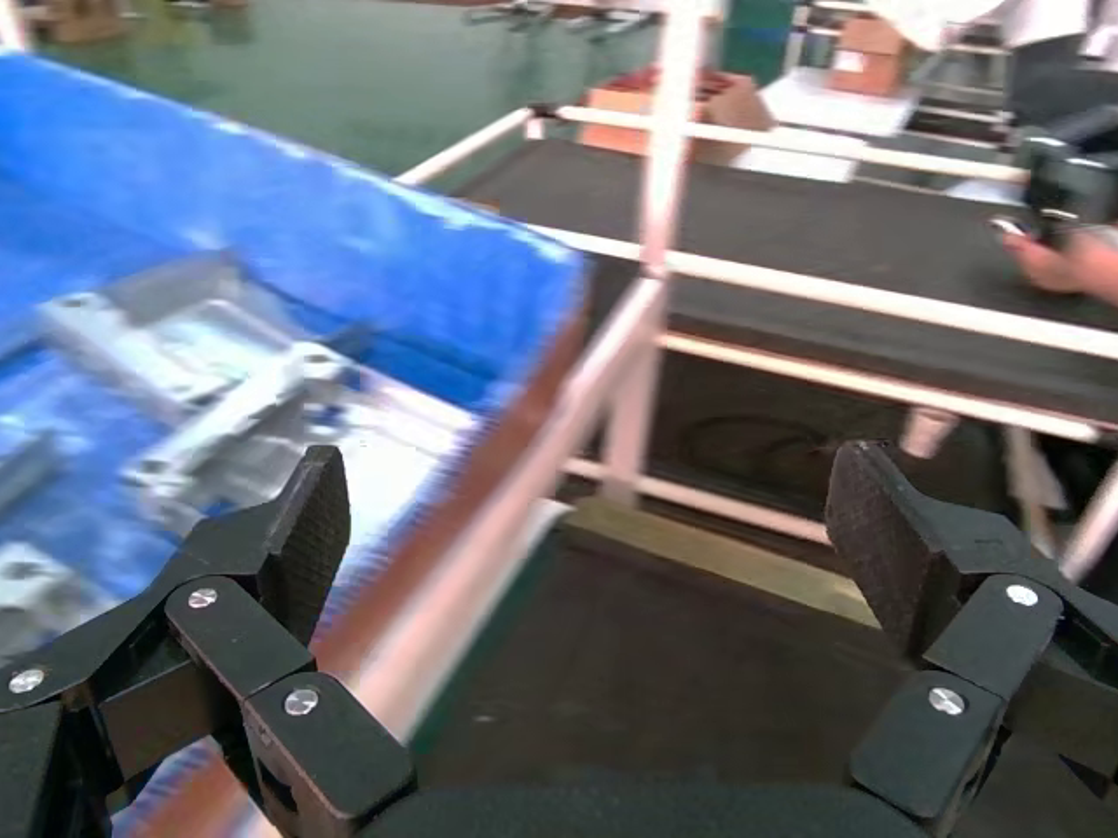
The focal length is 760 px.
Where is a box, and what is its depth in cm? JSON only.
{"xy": [867, 65], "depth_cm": 291.3}
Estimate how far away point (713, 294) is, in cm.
100.4
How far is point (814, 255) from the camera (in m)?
1.180
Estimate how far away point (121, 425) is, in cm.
34.7
